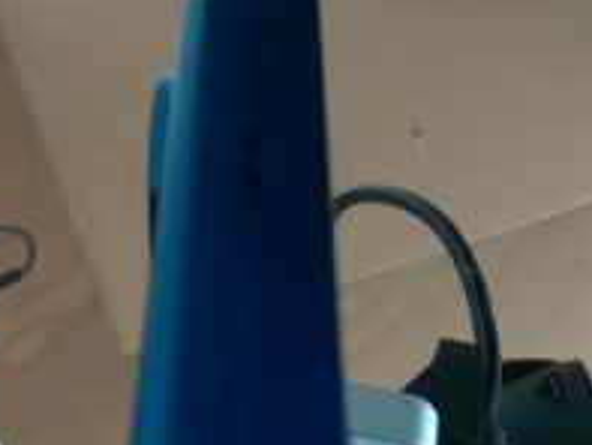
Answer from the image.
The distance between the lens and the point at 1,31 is 102.9 cm.
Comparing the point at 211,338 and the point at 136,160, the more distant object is the point at 136,160.
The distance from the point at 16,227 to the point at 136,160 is 17.0 cm.
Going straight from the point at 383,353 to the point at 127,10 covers 42.9 cm.
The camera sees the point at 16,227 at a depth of 89.4 cm.
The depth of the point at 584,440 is 28.1 cm.
